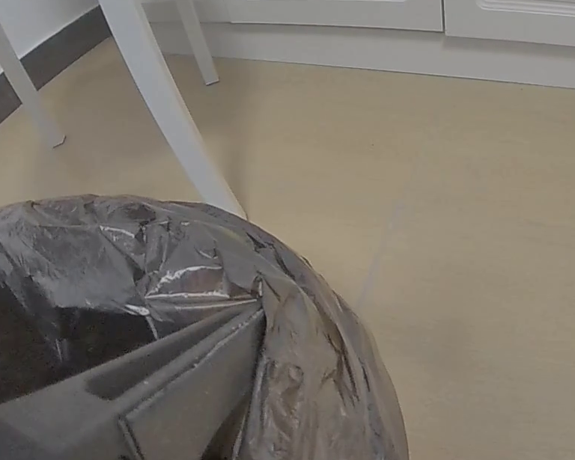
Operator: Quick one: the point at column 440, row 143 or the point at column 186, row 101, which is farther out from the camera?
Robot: The point at column 186, row 101
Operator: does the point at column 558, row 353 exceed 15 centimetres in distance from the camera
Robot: Yes
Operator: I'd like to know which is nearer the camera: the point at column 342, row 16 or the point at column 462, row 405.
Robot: The point at column 462, row 405
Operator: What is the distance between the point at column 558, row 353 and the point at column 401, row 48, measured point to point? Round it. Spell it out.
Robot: Forty-eight centimetres
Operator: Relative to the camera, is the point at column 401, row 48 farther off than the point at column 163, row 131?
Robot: Yes
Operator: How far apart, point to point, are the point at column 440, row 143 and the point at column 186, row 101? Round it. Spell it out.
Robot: Forty-seven centimetres
